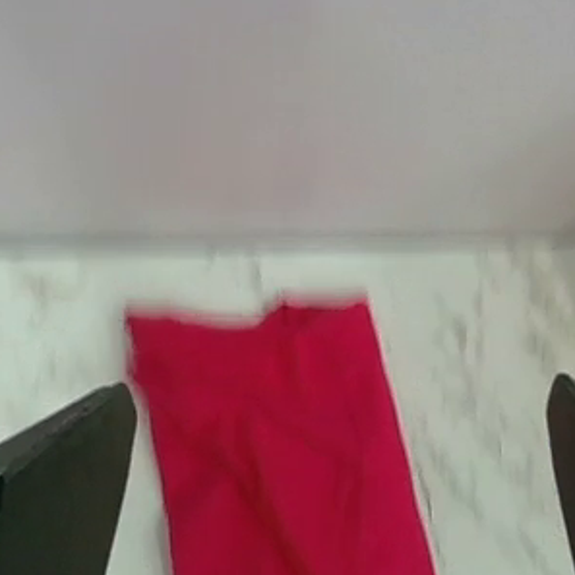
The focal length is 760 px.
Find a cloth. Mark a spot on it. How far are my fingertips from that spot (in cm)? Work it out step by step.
Where the fingertips would meet: at (337, 400), depth ≈ 14.9 cm
Cloth: at (302, 574), depth ≈ 51.3 cm
Forward = object depth - fingertip depth = 51.3 - 14.9 = 36.4 cm
Right of the fingertips ≈ -2.7 cm
Down from the fingertips ≈ 16.3 cm
Distance = sqrt(forward^2 + right^2 + down^2) = sqrt(36.4^2 + (-2.7)^2 + 16.3^2) = 40.0 cm
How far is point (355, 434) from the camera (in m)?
0.572
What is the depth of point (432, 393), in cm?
62.0
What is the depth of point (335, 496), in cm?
54.6
